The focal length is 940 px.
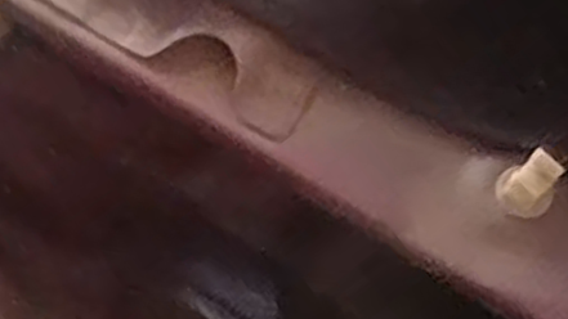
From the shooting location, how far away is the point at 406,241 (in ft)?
0.997

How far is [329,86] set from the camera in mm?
318

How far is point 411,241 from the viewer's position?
304mm

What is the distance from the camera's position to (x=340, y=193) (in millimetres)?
308

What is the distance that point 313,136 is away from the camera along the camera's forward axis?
1.027 feet

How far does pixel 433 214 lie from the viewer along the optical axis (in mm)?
305

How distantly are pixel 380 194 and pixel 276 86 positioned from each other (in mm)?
51

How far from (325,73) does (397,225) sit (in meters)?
0.057

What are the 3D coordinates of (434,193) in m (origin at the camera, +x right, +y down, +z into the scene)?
(0.049, 0.011, 0.307)

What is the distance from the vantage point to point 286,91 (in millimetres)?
318

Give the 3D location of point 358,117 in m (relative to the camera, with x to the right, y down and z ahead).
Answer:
(0.025, -0.014, 0.315)

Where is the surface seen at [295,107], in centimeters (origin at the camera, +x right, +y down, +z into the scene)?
(0.4, -1.7, 31.6)

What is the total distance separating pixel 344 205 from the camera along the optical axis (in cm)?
30.7

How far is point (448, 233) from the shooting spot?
0.996 feet
